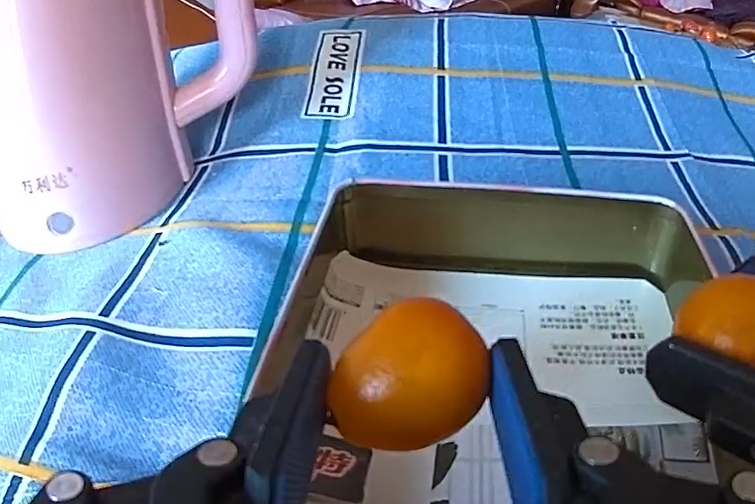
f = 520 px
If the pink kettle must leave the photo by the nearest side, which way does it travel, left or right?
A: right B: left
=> B: left
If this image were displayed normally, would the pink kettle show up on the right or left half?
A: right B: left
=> B: left
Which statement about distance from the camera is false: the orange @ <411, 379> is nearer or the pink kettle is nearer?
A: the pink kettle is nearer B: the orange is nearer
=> A: the pink kettle is nearer
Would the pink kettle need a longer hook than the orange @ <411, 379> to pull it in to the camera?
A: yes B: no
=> A: yes
